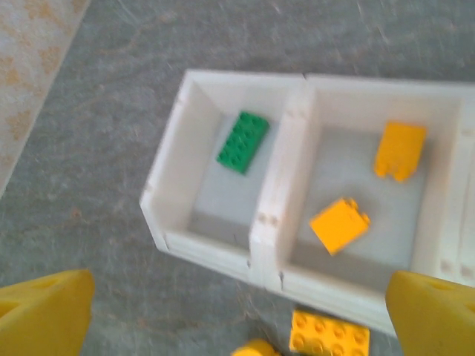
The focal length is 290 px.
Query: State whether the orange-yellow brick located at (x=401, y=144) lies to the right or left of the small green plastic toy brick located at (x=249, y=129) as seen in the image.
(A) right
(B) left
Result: (A)
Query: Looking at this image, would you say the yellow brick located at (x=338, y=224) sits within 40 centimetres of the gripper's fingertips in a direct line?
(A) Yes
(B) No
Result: (A)
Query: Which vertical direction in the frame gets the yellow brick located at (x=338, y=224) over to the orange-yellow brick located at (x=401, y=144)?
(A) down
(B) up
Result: (B)
